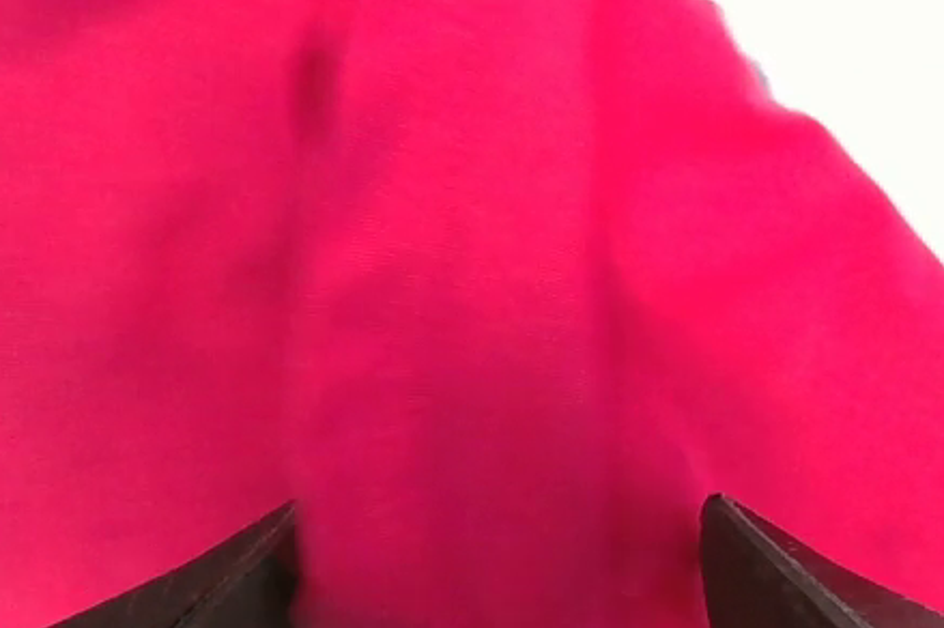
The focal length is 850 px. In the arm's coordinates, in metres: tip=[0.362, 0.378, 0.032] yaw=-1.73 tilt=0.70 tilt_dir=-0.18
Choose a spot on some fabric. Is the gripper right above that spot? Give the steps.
Fabric: at (375, 205)
Where the gripper would land: (510, 519)
Error right in the image ≈ -0.022 m
Error up in the image ≈ 0.053 m
Image right, in the arm's axes = (cos(yaw), sin(yaw)) = (cos(-1.73), sin(-1.73)) = (-0.159, -0.987)
Image up, in the arm's axes = (-sin(yaw), cos(yaw)) = (0.987, -0.159)
Move = error right × image right + error up × image up = -0.022 × (-0.159, -0.987) + 0.053 × (0.987, -0.159) = (0.056, 0.013) m
Goal = tip + move = (0.362, 0.378) + (0.056, 0.013) = (0.418, 0.391) m
Distance to move = √(0.056² + 0.013²) = 0.057 m
Lined up (within 0.02 m)? 0.057 ≥ 0.02, so no
